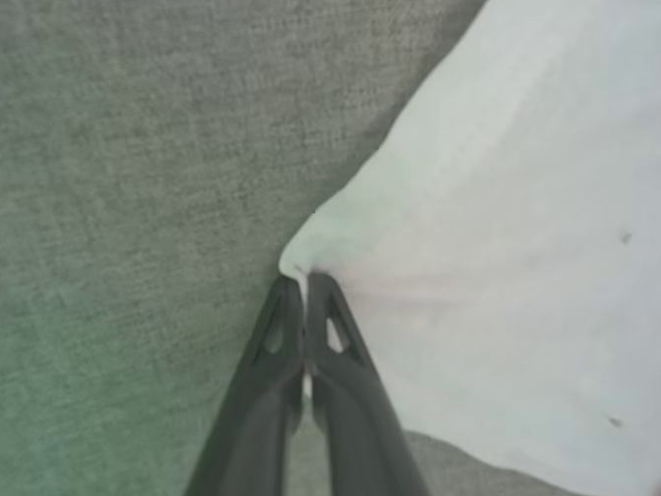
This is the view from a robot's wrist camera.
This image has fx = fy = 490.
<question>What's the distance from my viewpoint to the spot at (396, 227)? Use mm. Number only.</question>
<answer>91</answer>
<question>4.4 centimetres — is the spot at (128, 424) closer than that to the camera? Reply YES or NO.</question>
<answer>NO</answer>
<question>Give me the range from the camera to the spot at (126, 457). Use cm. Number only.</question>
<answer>9.6</answer>
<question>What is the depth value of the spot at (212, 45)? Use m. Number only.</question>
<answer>0.073</answer>
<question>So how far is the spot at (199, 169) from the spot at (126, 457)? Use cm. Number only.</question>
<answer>5.9</answer>
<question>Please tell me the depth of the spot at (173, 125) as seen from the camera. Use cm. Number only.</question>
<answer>7.6</answer>
